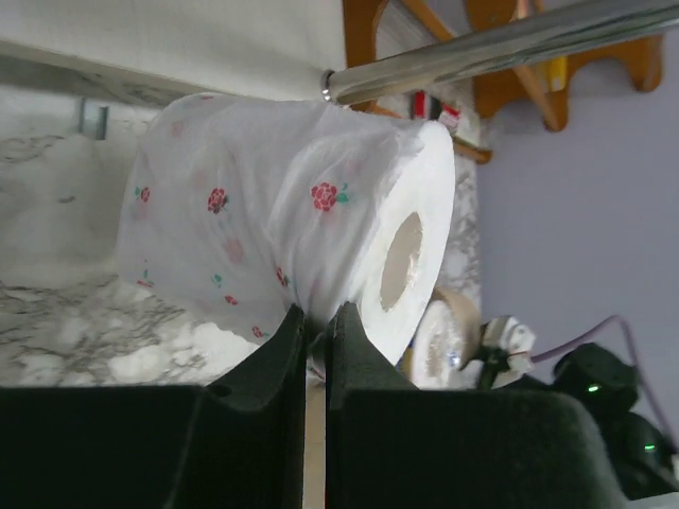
How far back from the lens is the surface at [589, 142]?
1: 20.2 cm
2: 141.8 cm
3: 38.7 cm
4: 74.1 cm
4: 74.1 cm

From the camera, how far is the surface at [115, 276]?
1: 15.7 cm
2: 24.7 cm
2: 24.7 cm

For this image, determine the depth of the surface at [46, 91].
1: 5.4 cm
2: 8.5 cm
3: 13.6 cm
4: 21.6 cm
4: 21.6 cm

What depth does the camera see the surface at [380, 206] at?
1: 20.7 cm
2: 12.3 cm
3: 7.3 cm
4: 34.8 cm
2: 12.3 cm

Depth-wise, the surface at [475, 49] or the surface at [363, 216]: which comes first?
1: the surface at [363, 216]
2: the surface at [475, 49]
1: the surface at [363, 216]

How far off is the surface at [115, 82] from whoever took this picture?
1: 14.7 cm
2: 24.5 cm
3: 68.0 cm
4: 40.9 cm
2: 24.5 cm

What's the length of the vector from the surface at [115, 276] to the surface at [46, 91]?
1: 5.5 cm
2: 38.0 cm
3: 10.5 cm
4: 20.0 cm
3: 10.5 cm

